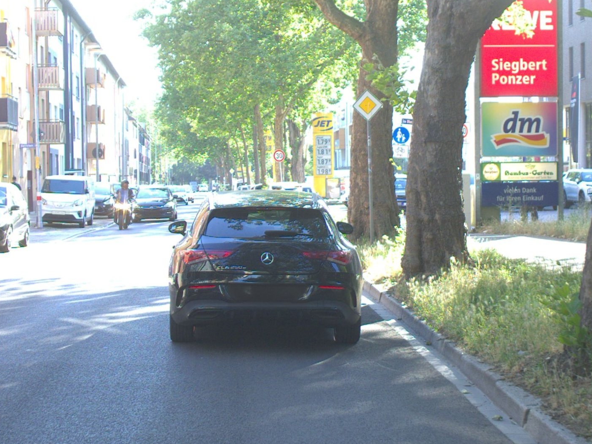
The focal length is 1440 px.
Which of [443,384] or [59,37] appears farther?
[59,37]

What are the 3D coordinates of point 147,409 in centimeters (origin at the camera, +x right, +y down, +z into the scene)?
(-100, 125, 969)

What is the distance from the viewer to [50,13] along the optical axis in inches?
2852

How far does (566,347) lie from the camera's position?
10608mm

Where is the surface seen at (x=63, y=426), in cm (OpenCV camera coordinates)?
(-146, 128, 905)

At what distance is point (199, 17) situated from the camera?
219 feet

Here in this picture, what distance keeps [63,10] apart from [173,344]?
61.2 m

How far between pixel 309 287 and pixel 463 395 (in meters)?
2.22

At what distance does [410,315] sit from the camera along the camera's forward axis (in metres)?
16.3

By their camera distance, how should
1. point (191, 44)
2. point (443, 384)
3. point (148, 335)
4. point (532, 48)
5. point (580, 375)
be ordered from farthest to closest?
1. point (191, 44)
2. point (532, 48)
3. point (148, 335)
4. point (443, 384)
5. point (580, 375)

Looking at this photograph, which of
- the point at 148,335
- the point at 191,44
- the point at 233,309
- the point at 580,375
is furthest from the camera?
the point at 191,44

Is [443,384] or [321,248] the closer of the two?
[443,384]

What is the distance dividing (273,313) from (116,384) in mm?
1875

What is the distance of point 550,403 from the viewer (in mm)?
9251

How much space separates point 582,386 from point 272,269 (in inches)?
146

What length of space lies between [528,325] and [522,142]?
26142 mm

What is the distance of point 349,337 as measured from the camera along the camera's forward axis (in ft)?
42.8

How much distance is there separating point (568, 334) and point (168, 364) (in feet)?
12.4

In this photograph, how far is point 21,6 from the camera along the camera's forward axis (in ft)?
205

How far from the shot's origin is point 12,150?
196ft

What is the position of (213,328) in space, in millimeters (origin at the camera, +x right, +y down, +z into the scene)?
(-718, 921, 12511)

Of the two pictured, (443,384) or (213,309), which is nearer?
(443,384)

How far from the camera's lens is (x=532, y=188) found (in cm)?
3731
